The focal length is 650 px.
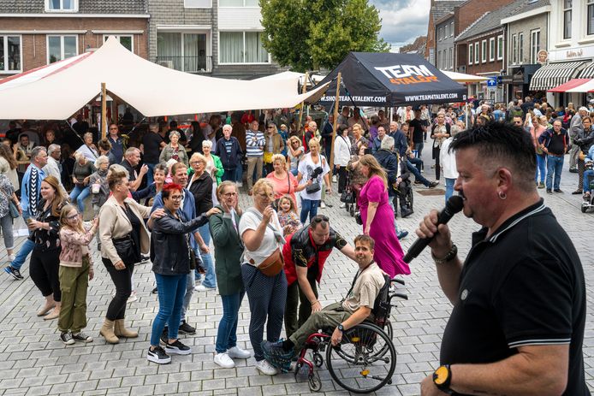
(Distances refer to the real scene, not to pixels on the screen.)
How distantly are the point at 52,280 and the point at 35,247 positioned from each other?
426 mm

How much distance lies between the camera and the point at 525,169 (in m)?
2.34

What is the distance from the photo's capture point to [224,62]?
36.0m

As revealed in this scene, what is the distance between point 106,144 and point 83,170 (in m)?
1.21

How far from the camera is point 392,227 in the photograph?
800cm

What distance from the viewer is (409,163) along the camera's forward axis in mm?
15070

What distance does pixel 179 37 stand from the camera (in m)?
35.8

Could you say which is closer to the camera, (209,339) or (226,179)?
(209,339)

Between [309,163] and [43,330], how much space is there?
5.92 metres

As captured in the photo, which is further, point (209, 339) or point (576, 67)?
point (576, 67)

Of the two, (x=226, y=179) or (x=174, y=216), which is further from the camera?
(x=226, y=179)

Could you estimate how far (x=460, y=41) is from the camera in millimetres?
56062

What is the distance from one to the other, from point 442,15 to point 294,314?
66717 mm

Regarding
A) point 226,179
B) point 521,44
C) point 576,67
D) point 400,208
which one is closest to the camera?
point 400,208

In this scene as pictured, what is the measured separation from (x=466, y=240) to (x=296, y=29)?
24.5 m

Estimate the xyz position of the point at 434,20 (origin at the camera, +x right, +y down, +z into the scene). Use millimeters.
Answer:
(14221, -18341, 67500)

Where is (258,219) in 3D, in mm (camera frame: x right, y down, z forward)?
(-345, 190, 5777)

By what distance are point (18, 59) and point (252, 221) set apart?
3247 centimetres

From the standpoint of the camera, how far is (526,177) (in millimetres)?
2330

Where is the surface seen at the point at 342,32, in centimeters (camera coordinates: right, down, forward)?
(230, -828, 3269)

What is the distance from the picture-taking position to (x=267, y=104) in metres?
15.4

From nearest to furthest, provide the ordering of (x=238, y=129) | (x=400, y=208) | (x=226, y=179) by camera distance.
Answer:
(x=400, y=208), (x=226, y=179), (x=238, y=129)

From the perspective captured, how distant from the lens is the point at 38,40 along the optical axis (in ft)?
111
